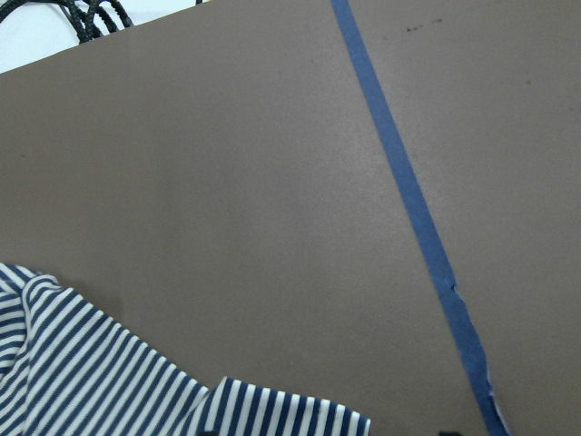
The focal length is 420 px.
The spot at pixel (446,17) lies at roughly 244 mm from the camera.
The vector from the spot at pixel (446,17) to the spot at pixel (82,391) has a length of 276 mm.
The camera sees the spot at pixel (291,359) at a depth of 188 mm.
The spot at pixel (223,197) is at a depth of 226 mm.
The z-distance from the camera to the spot at pixel (82,391) is 195 mm.
